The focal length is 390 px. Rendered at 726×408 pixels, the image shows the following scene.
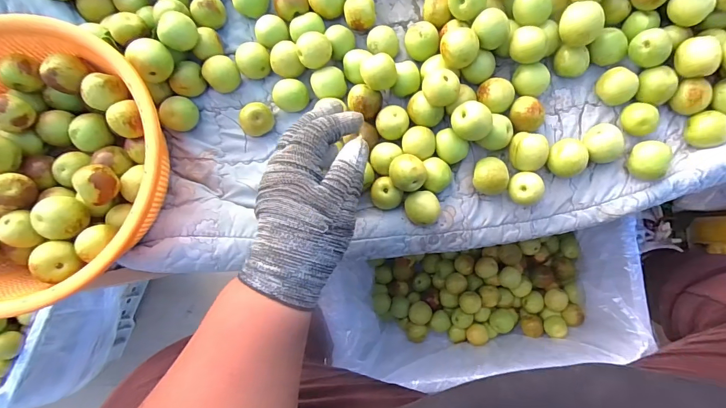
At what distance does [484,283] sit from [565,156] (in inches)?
13.34

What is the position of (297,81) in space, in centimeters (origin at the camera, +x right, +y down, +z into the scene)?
(-6.6, -12.8, 41.0)

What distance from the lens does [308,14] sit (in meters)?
0.415

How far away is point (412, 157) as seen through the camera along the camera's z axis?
364 mm

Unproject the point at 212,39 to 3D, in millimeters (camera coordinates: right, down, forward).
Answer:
(-158, -175, 425)

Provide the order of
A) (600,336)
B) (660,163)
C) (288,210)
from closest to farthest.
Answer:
(288,210) < (660,163) < (600,336)

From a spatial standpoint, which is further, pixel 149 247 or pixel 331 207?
pixel 149 247

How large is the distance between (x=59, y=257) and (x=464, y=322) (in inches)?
21.27

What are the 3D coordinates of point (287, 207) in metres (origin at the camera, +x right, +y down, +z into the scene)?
(-0.051, 0.002, 0.277)

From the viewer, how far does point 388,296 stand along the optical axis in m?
0.693

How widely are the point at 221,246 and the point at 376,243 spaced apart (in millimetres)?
154

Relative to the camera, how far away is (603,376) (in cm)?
18.6

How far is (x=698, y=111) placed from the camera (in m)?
0.364

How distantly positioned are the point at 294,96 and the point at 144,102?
0.134 m

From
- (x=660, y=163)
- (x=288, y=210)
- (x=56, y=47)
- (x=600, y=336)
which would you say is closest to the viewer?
(x=288, y=210)

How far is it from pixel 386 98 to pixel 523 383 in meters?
0.305

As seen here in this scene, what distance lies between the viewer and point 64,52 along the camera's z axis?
0.402m

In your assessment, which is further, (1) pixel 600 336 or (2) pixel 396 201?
(1) pixel 600 336

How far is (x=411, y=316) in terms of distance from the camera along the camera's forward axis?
67.0 cm

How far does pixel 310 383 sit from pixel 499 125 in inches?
12.51

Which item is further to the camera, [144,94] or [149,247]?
[149,247]

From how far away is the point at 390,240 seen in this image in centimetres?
40.8

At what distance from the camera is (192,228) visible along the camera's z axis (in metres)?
0.407
